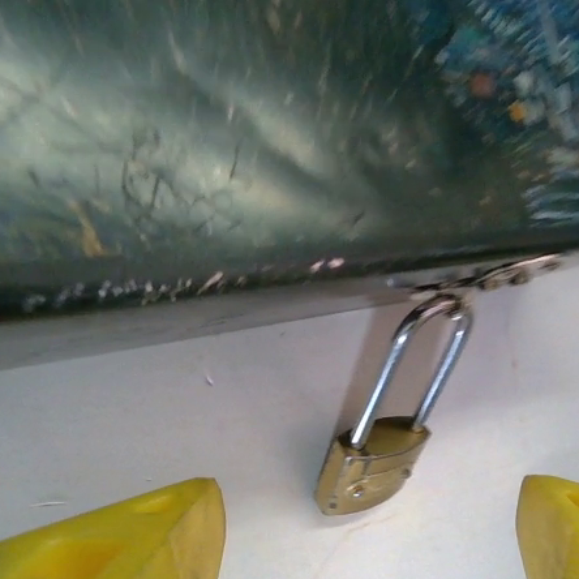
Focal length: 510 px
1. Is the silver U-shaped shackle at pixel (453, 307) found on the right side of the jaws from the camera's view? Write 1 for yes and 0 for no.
1
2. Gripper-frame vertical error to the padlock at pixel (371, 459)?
You'd move 2.5 cm down.
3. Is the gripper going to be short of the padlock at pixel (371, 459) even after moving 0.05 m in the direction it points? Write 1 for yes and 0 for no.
0
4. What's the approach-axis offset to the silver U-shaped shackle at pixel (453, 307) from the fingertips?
It's 3.9 cm.
